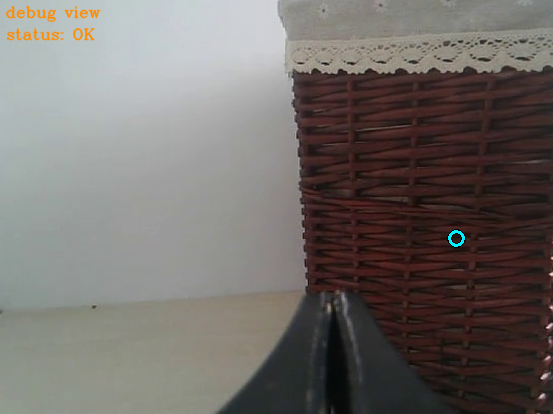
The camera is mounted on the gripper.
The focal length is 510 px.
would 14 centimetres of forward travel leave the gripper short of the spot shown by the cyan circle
Yes.

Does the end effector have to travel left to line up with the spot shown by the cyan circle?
No.

